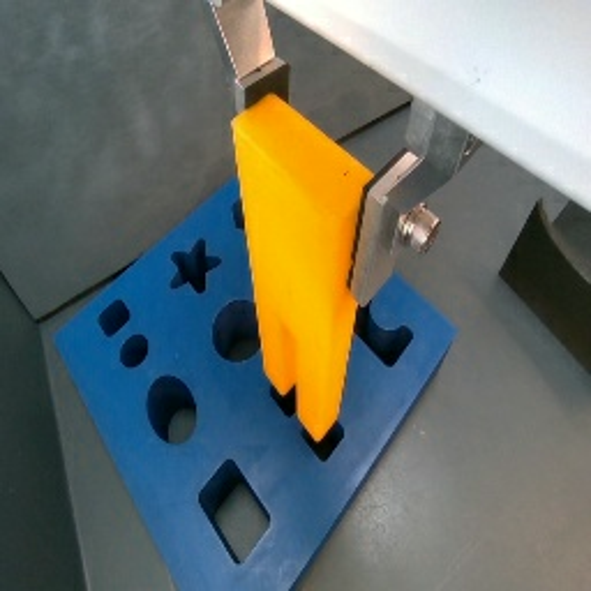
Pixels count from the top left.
Prompt: Say the depth of the spot at pixel (95, 121).
Response: 35.1 centimetres.

Prompt: Work out how far the spot at pixel (439, 562) is from the spot at pixel (280, 165).
Response: 24.6 centimetres.

Prompt: Guess how far the spot at pixel (483, 38) is from the lens.
Response: 6.4 centimetres.

Prompt: What distance is the spot at pixel (474, 280) from the camera at?
Response: 35.6 centimetres.

Prompt: I want to know how far the spot at pixel (465, 446) is from the camera.
Response: 28.8 centimetres.

Prompt: Which sits closer to the camera, the spot at pixel (280, 165) or the spot at pixel (135, 229), in this frame?
Response: The spot at pixel (280, 165).

Prompt: How far away from the viewer does the spot at pixel (439, 562) sit?
Response: 25.4 centimetres.

